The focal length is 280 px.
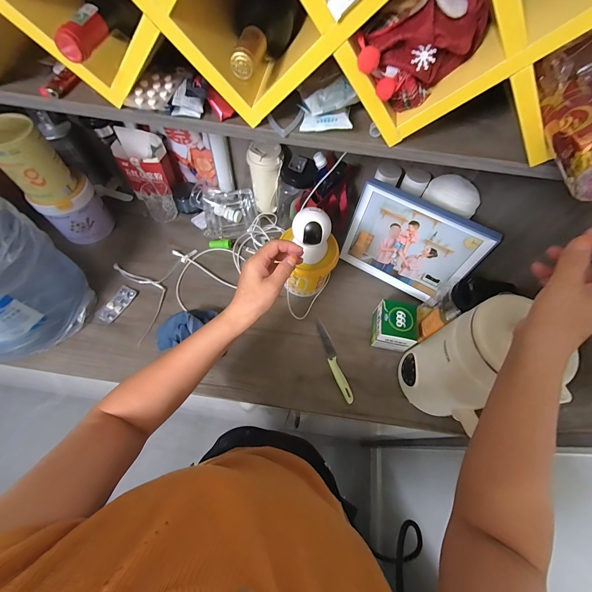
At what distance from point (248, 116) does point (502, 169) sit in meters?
0.34

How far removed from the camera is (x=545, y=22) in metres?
0.28

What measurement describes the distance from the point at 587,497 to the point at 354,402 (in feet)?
1.13

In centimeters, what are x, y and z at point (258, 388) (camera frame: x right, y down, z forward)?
(-8.2, 20.3, 60.3)

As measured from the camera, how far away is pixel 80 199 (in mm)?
651

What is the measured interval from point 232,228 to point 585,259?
68.8cm

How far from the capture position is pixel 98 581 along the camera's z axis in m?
0.17

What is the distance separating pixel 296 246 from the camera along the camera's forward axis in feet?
1.28

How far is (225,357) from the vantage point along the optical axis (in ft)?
2.04

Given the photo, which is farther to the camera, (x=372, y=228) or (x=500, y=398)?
(x=372, y=228)

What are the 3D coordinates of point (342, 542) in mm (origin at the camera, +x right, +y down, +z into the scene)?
(44, 235, 263)

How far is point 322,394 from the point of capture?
0.59 metres

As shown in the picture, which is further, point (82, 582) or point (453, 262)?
point (453, 262)

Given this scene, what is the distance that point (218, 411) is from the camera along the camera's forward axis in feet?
4.71

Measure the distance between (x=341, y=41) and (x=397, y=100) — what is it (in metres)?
0.10

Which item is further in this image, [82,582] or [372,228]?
[372,228]

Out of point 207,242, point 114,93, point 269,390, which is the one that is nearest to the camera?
point 114,93

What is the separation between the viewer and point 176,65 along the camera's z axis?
1.323 ft

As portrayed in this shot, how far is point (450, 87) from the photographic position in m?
0.33

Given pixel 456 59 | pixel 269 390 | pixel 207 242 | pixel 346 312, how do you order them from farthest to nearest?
pixel 207 242, pixel 346 312, pixel 269 390, pixel 456 59

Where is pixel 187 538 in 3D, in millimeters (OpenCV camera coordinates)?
(-84, 188, 214)

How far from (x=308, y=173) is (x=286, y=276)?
408 mm

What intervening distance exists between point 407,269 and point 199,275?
51.8cm
